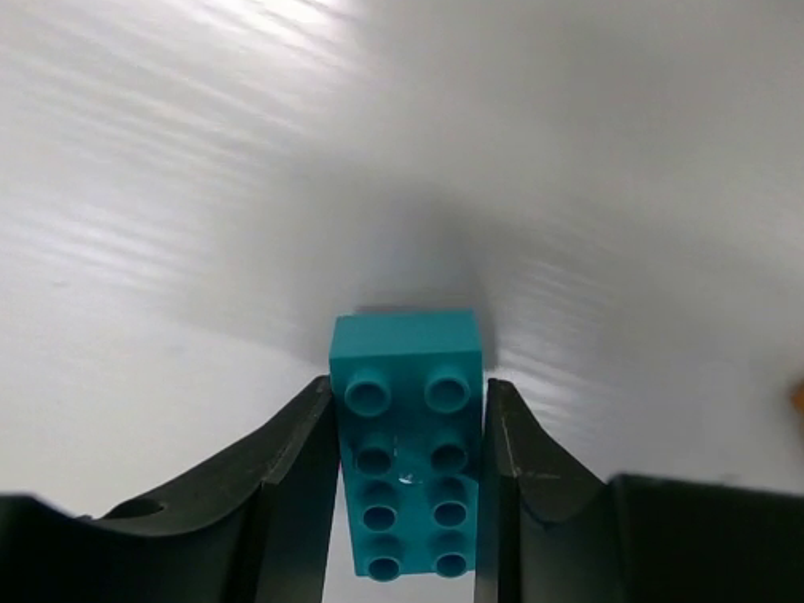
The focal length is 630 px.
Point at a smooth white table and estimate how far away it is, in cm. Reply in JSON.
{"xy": [149, 177], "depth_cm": 13.7}
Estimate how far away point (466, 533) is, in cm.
14.6
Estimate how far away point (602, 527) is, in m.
0.033
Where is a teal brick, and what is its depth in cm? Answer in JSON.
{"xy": [405, 455], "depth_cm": 13.6}
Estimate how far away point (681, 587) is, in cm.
3.1
